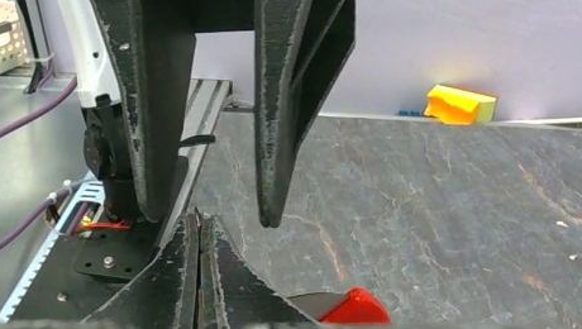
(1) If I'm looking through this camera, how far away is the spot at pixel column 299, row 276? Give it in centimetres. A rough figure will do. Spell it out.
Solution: Fifty-two centimetres
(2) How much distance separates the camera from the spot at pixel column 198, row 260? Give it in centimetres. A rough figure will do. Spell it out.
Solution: Eleven centimetres
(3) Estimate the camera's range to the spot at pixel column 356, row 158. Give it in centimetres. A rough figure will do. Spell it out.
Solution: Sixty-seven centimetres
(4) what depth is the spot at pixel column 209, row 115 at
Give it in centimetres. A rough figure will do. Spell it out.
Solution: Seventy-five centimetres
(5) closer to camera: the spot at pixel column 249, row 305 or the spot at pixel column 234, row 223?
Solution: The spot at pixel column 249, row 305
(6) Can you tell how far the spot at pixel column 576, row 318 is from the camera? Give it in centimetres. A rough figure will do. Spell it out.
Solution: Fifty centimetres
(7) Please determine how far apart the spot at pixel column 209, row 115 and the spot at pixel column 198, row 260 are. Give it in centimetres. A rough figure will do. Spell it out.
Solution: Sixty-five centimetres
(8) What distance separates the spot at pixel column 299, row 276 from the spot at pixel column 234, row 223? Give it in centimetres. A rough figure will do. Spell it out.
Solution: Ten centimetres
